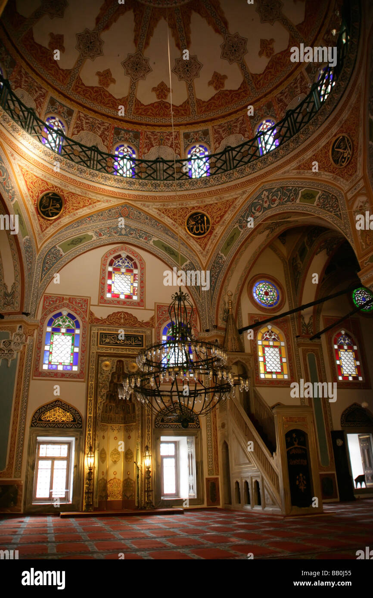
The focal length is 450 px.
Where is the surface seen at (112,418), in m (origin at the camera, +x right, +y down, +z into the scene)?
(-1.92, 3.11, 11.59)

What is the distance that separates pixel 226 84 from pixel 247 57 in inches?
35.3

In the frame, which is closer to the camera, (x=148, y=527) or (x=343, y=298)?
(x=148, y=527)

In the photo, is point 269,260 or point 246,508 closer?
point 246,508

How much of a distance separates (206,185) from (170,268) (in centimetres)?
260

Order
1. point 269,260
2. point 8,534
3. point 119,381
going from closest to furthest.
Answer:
point 8,534 → point 119,381 → point 269,260

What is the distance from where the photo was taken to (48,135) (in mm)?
11758

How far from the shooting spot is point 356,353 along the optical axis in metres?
14.6

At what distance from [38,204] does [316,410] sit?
9667 millimetres

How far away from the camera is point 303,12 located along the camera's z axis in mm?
11062

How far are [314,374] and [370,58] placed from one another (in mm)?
8637

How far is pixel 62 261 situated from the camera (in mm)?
12125

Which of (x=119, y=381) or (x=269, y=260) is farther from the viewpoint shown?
(x=269, y=260)

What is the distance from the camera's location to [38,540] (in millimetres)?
5910

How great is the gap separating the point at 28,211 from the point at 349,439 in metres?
11.6

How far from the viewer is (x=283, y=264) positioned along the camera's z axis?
46.8 feet

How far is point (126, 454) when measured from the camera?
37.4 ft

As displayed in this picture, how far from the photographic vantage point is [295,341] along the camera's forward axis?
13602 millimetres

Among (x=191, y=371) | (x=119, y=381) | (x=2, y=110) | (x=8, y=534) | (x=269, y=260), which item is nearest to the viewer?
(x=8, y=534)

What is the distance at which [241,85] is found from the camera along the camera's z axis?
503 inches

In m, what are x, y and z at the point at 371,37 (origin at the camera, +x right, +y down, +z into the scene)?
(3.19, -4.51, 7.68)

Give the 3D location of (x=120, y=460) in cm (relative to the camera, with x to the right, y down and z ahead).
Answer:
(-168, 411, 1135)

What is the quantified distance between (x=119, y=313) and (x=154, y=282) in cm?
146
